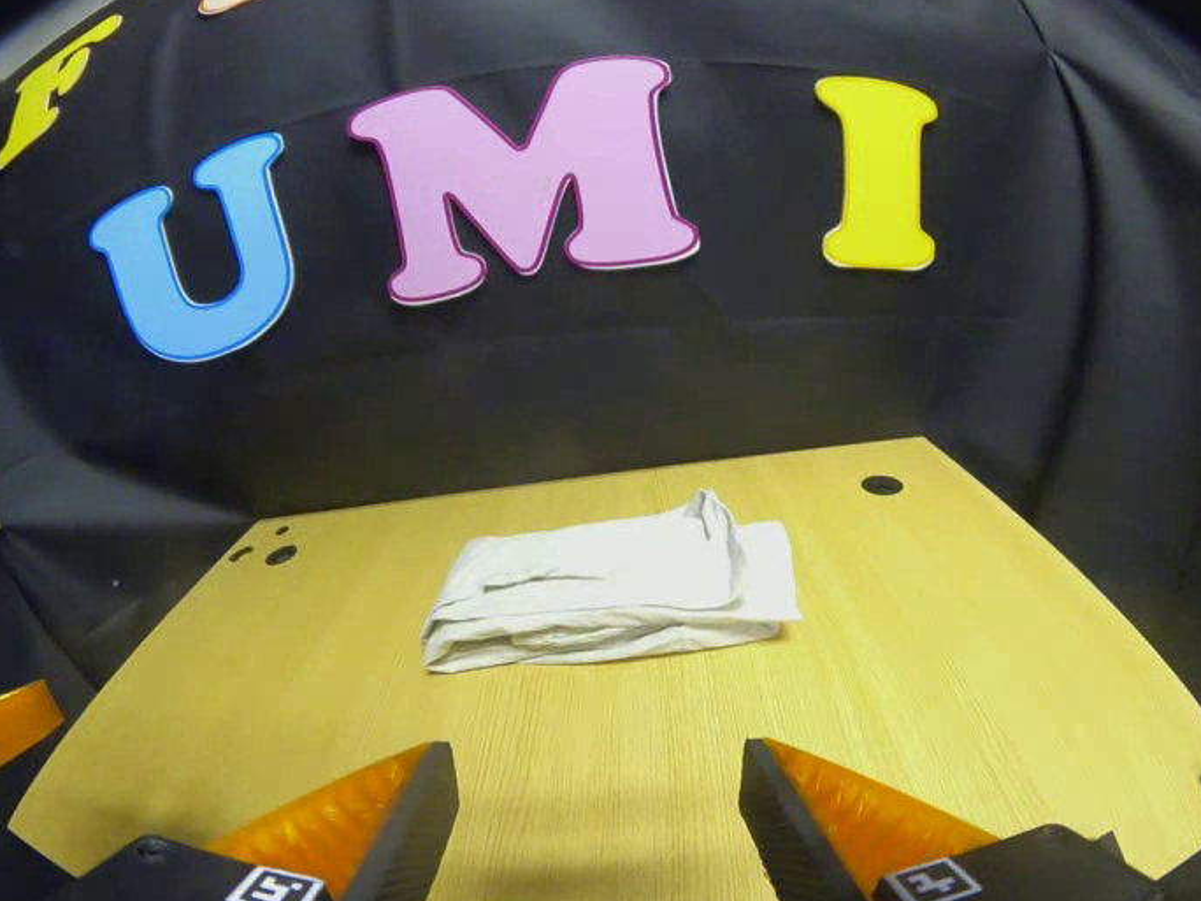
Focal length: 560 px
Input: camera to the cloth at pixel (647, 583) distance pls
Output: about 49.1 cm
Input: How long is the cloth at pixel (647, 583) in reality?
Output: about 34.4 cm
